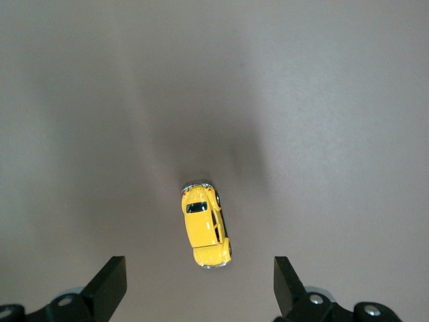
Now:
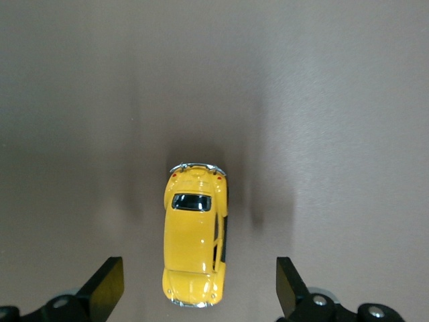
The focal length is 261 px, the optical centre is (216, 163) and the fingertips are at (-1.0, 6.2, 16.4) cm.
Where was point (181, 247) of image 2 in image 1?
[197, 233]
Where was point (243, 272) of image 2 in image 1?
[241, 241]
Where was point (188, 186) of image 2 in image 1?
[193, 198]
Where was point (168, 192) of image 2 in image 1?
[183, 205]
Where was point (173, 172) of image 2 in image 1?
[183, 192]
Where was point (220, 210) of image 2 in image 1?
[214, 208]
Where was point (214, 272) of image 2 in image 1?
[221, 243]
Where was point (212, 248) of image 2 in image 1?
[213, 230]
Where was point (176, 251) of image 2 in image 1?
[195, 237]
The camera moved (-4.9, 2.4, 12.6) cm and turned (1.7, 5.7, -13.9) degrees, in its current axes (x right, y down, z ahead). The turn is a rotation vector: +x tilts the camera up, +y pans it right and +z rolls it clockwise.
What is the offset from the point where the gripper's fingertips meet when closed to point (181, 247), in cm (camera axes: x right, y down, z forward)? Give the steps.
Same point in image 1: (197, 233)
Lens distortion: small
Without the rotation = (197, 233) rotated by (-1.7, -5.7, 13.9) degrees = (153, 232)
Disparity in x = 153 - 181 = -28 px
Pixels from centre = 153 - 216 = -63 px
Depth = (focal length * move right - pixels from centre * move ahead) / disparity = (261 * (-4.9) - (-63) * 12.6) / (-28) = (-1278.9 - (-793.8)) / (-28) = -485.1 / (-28) = 17.3 cm
Right of the camera = (x - centre x) * depth / focal length = (181 - 216) * 17.3 / 261 = -2.3 cm
Down from the camera = (y - centre y) * depth / focal length = (247 - 163) * 17.3 / 261 = 5.6 cm
Offset = (right, down, depth) - fingertips = (-2.3, 5.6, 17.3) - (-1.0, 6.2, 16.4) = (-1.3, -0.6, 0.9) cm
Between the fingers? maybe
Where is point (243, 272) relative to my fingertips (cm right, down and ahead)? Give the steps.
Same point in image 1: (241, 241)
Lens distortion: small
Without the rotation = (241, 241) rotated by (-1.7, -5.7, 13.9) degrees = (195, 250)
Disparity in x = 195 - 243 = -48 px
Pixels from centre = 195 - 216 = -21 px
Depth = (focal length * move right - pixels from centre * move ahead) / disparity = (261 * (-4.9) - (-21) * 12.6) / (-48) = (-1278.9 - (-264.6)) / (-48) = -1014.3 / (-48) = 21.1 cm
Right of the camera = (x - centre x) * depth / focal length = (243 - 216) * 21.1 / 261 = 2.2 cm
Down from the camera = (y - centre y) * depth / focal length = (272 - 163) * 21.1 / 261 = 8.8 cm
Offset = (right, down, depth) - fingertips = (2.2, 8.8, 21.1) - (-1.0, 6.2, 16.4) = (3.2, 2.6, 4.7) cm
Between the fingers? no
